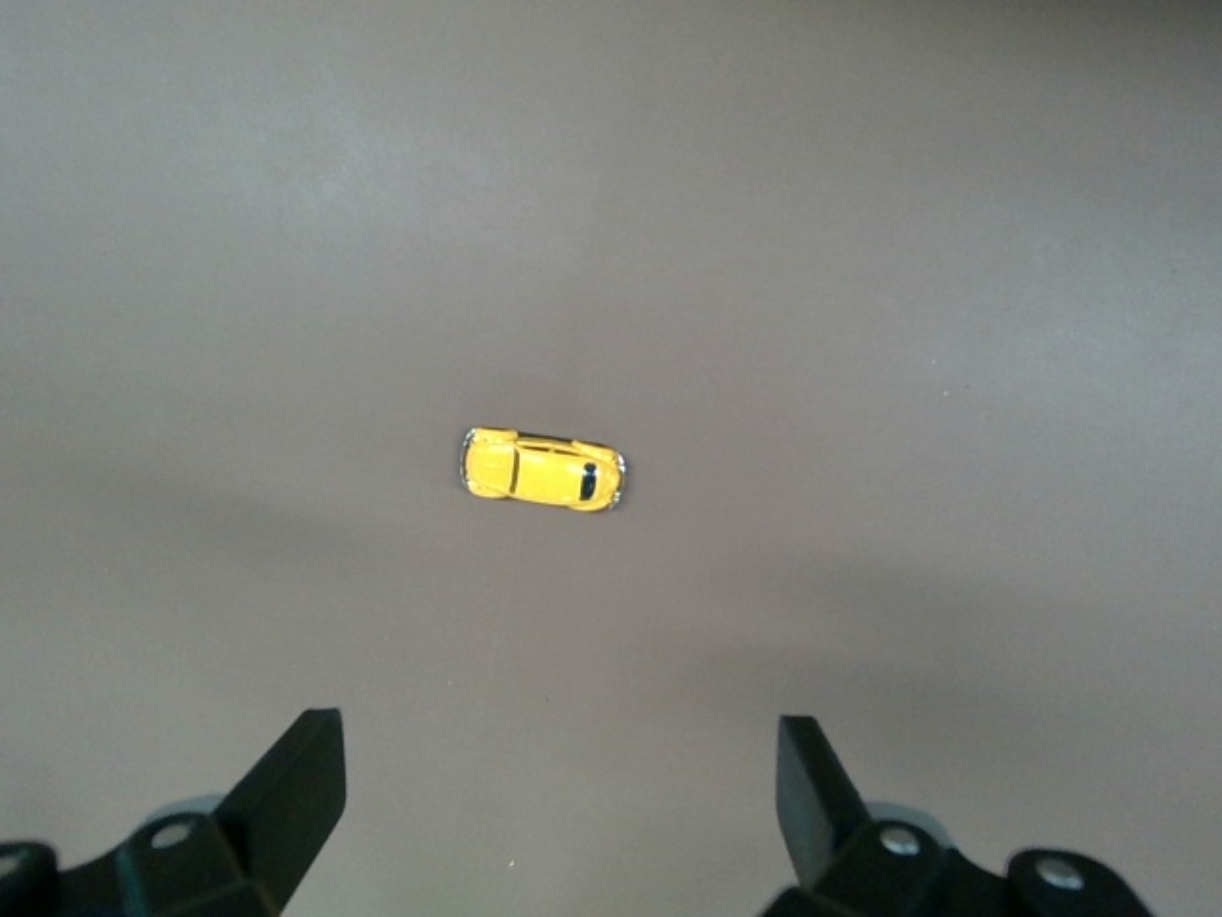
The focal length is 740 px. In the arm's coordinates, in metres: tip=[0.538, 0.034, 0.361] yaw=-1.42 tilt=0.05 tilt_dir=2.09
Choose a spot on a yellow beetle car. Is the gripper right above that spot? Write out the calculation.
Yellow beetle car: pixel (506, 463)
Spot straight below the gripper: (618, 480)
Offset right in the picture ≈ -0.075 m
Offset up in the picture ≈ 0.015 m
Picture right, in the arm's axes = (cos(yaw), sin(yaw)) = (cos(-1.42), sin(-1.42)) = (0.150, -0.989)
Picture up, in the arm's axes = (-sin(yaw), cos(yaw)) = (0.989, 0.150)
Move = offset right × picture right + offset up × picture up = -0.075 × (0.150, -0.989) + 0.015 × (0.989, 0.150) = (0.004, 0.076) m
Goal = tip + move = (0.538, 0.034) + (0.004, 0.076) = (0.542, 0.110) m
Length of the move = √(0.004² + 0.076²) = 0.076 m
Lined up (within 0.02 m)? 0.076 ≥ 0.02, so no
